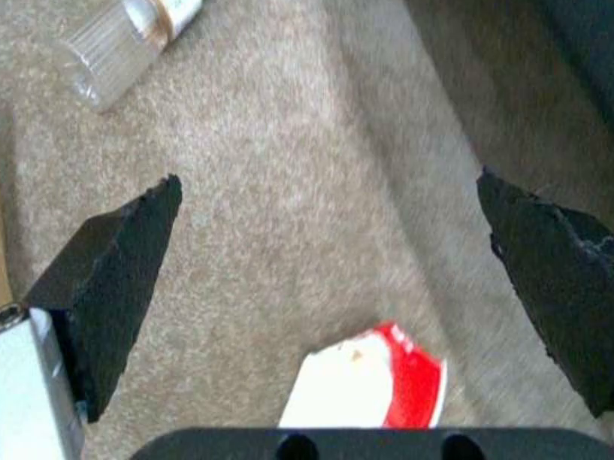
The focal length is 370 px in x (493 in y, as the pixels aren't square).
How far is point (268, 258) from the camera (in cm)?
32.0
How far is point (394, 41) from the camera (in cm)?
47.0
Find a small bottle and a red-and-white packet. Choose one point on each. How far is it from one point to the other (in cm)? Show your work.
Small bottle: at (112, 49), depth ≈ 32.1 cm
Red-and-white packet: at (360, 378), depth ≈ 28.4 cm
Difference in the image plane ≈ 29.6 cm
Depth difference = 32.1 − 28.4 = 3.7 cm
Total distance = √(difference in the image plane² + depth difference²) = √(29.6² + 3.7²) = 29.8 cm
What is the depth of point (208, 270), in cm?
30.0
